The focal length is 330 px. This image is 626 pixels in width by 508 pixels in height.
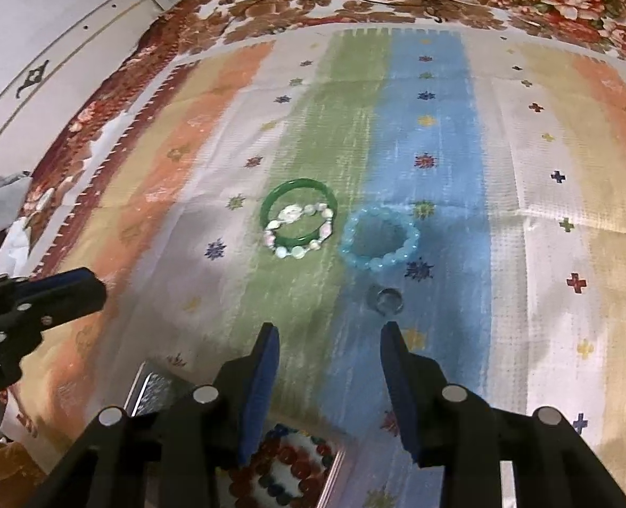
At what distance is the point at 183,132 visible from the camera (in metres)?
0.45

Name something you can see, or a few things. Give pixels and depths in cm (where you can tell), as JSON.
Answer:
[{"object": "white-and-pink bead bracelet", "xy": [300, 230]}, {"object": "box", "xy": [156, 382], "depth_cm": 19.3}, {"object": "red bead bracelet", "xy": [286, 476]}, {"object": "green bangle", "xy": [298, 184]}, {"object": "small dark ring", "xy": [386, 299]}, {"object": "striped cloth", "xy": [570, 240], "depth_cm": 22.3}]

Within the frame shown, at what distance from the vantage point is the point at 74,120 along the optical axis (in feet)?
2.15

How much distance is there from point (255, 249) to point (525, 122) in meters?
0.33

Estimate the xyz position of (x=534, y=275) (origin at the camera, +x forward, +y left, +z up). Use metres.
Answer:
(0.218, -0.177, -0.017)

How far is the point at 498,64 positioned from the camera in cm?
36.8

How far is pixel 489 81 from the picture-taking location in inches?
13.67

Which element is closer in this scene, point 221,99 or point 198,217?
point 198,217

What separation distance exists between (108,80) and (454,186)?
38.50 inches

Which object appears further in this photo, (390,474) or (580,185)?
(580,185)

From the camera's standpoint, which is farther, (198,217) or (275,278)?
(198,217)

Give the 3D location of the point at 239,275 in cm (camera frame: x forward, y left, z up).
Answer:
(29.3, 6.7, -1.9)

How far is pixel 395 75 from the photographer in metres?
0.39

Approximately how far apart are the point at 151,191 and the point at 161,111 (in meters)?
0.23

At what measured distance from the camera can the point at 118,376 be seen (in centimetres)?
25.8

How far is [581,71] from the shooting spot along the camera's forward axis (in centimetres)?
33.0

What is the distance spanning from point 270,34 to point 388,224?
55.3cm

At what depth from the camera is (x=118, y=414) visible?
0.07 m
